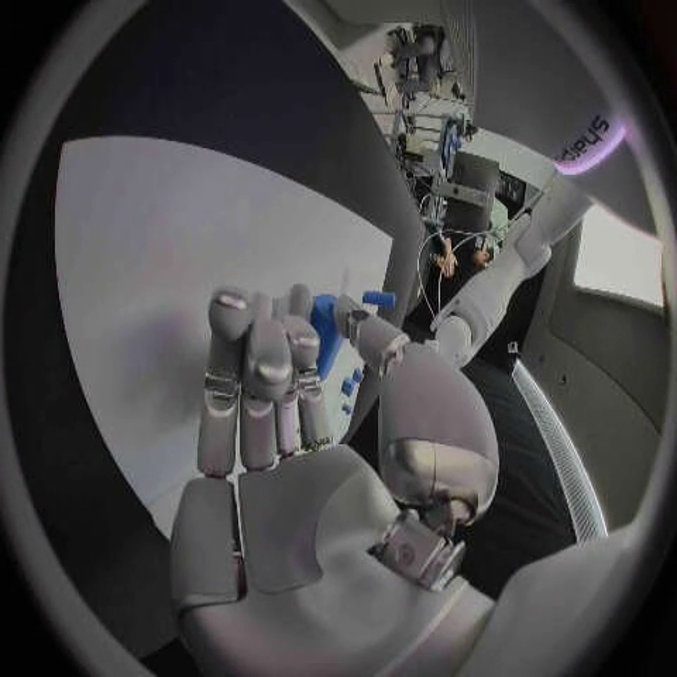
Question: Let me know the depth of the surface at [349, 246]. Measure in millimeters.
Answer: 201 mm

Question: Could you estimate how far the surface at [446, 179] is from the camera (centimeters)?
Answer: 100.7 cm

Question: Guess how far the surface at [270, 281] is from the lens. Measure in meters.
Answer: 0.131 m

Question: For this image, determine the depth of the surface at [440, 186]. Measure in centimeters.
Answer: 95.5 cm

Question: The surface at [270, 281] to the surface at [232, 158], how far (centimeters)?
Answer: 7.1 cm

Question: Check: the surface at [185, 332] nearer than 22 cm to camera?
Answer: Yes

